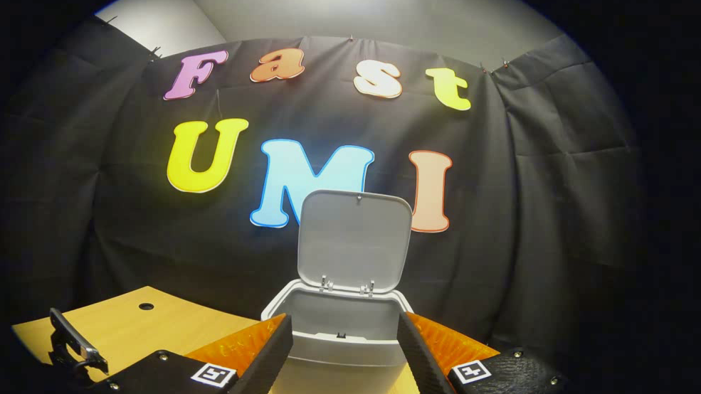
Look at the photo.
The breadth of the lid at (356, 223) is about 0.187 m.
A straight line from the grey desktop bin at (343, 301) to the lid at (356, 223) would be 0.161 m long.
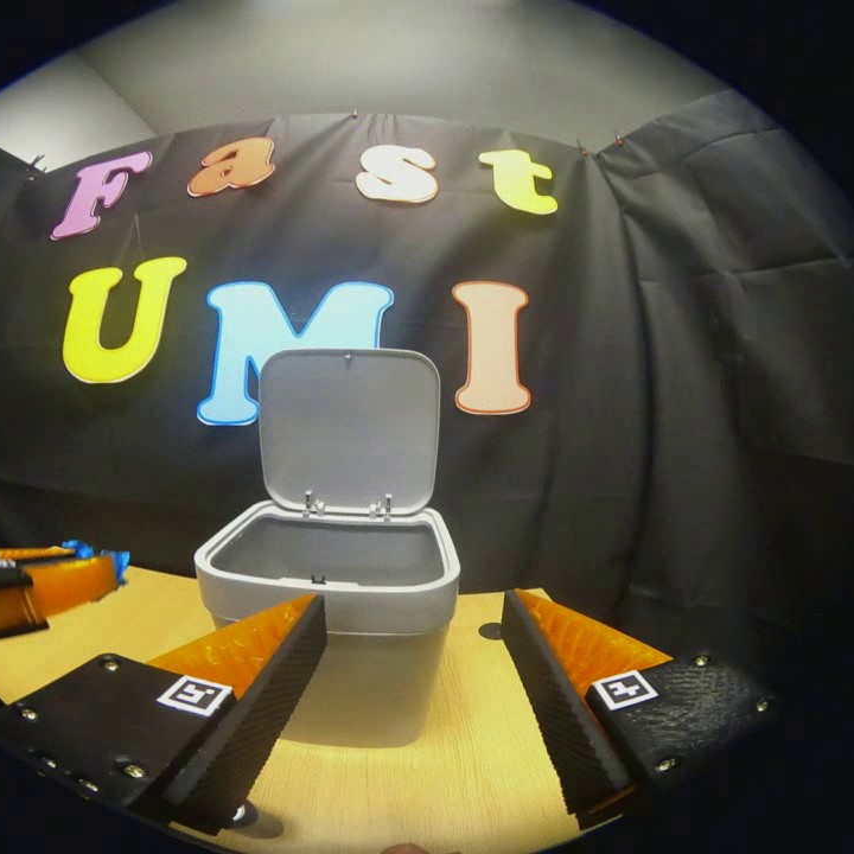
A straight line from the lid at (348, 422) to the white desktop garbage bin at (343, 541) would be 0.148 m long.
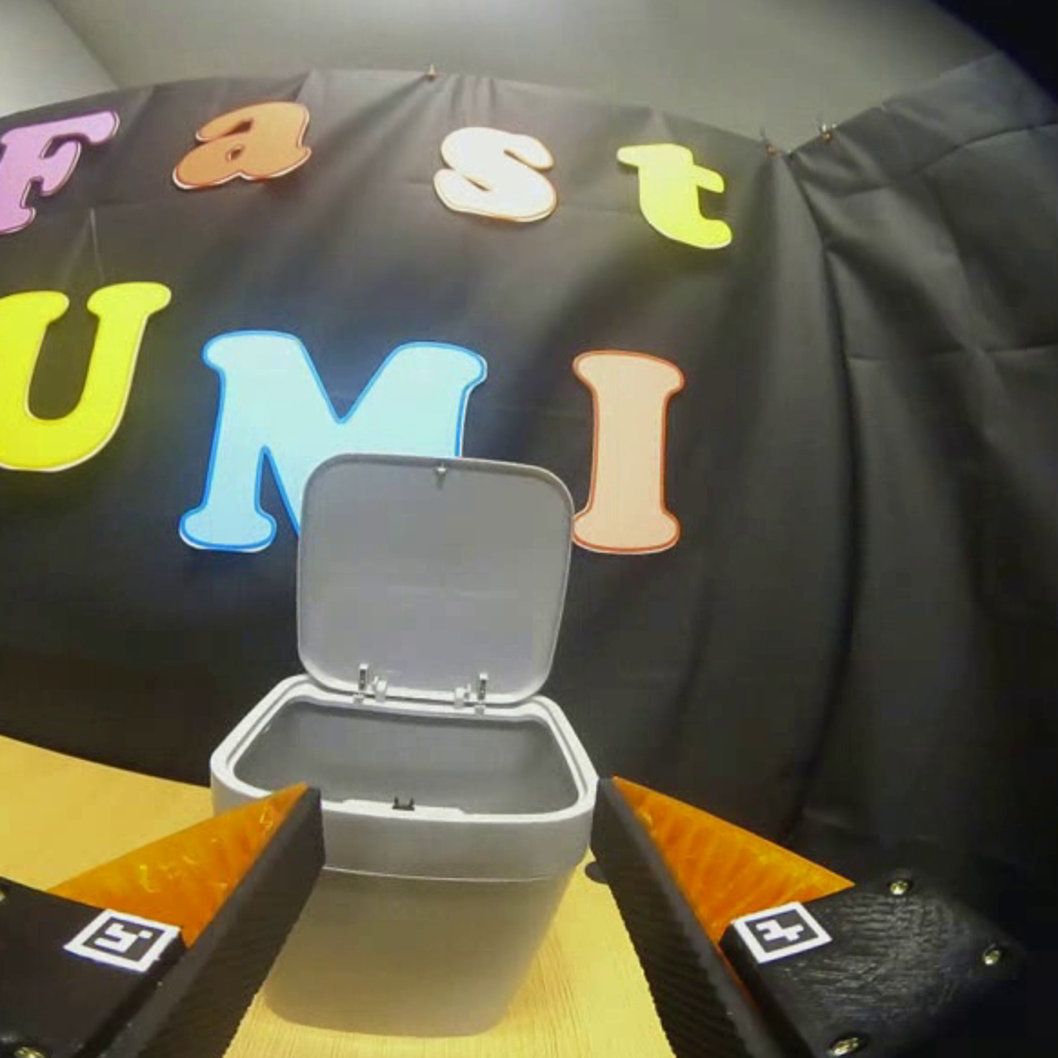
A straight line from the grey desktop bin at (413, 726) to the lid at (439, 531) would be 0.162 m long.
